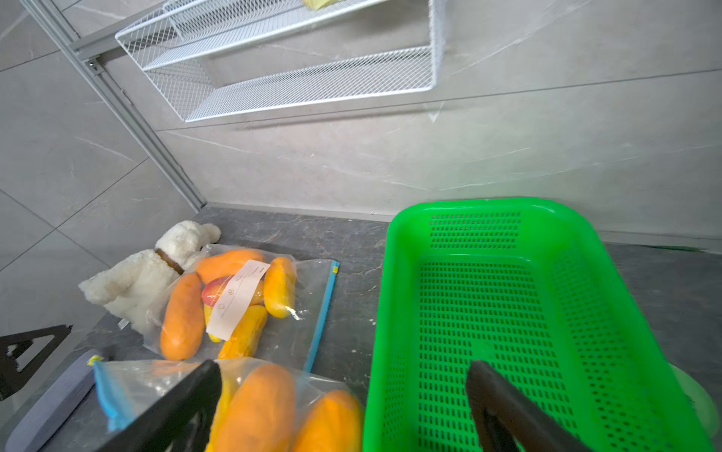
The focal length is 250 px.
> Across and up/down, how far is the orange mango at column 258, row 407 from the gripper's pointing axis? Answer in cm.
left: 8.8, down: 16.7
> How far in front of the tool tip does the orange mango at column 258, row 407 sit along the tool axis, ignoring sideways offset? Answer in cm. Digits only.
8.2
